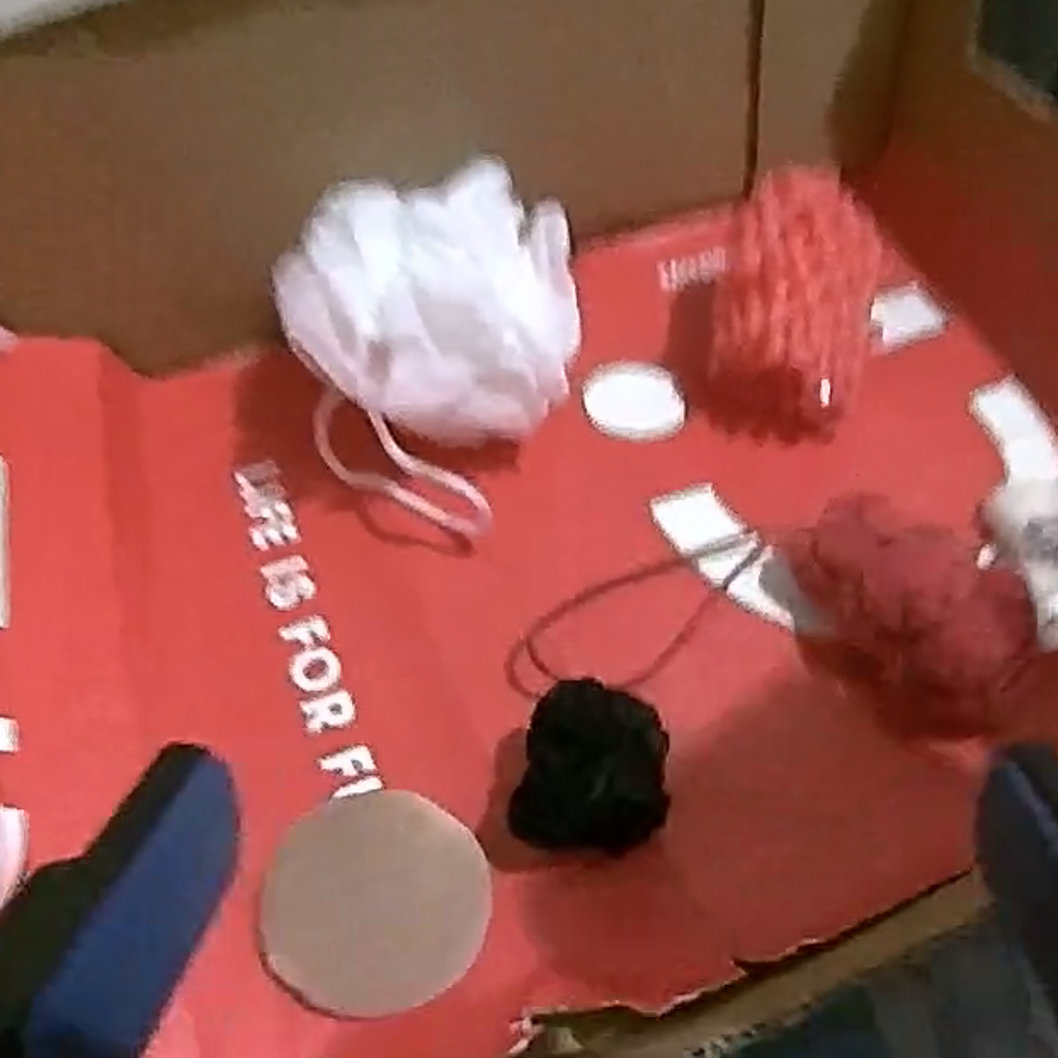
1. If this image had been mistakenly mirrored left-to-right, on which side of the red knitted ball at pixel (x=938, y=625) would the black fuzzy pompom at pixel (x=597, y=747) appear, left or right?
Right
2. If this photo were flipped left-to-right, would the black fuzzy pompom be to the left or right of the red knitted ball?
Right
